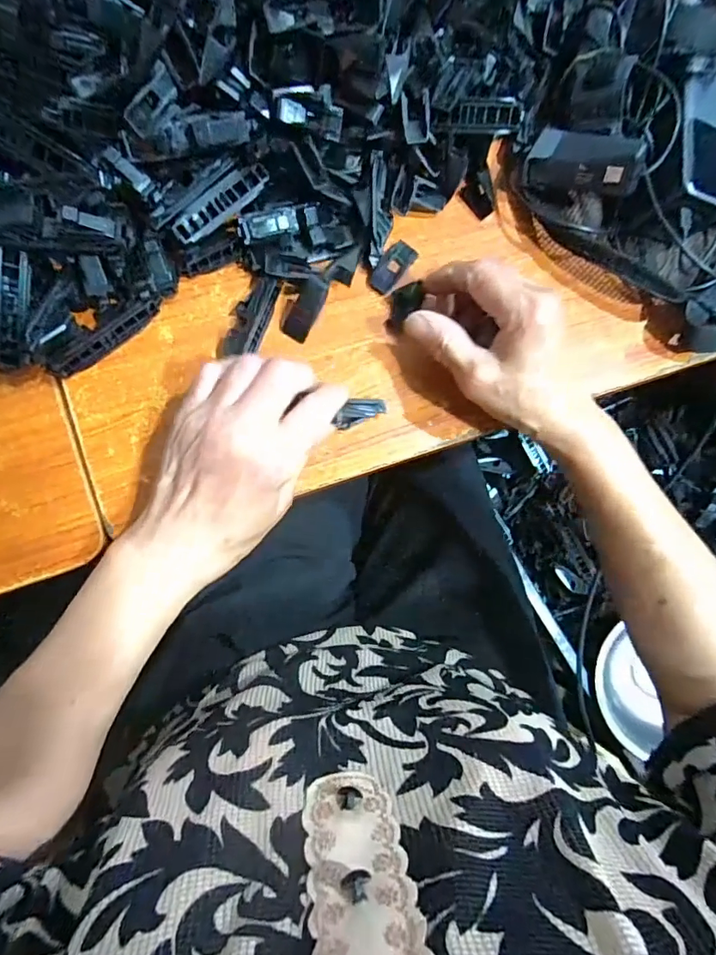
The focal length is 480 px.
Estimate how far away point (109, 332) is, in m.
0.30
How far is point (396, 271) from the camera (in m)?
0.35
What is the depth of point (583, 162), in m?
0.33
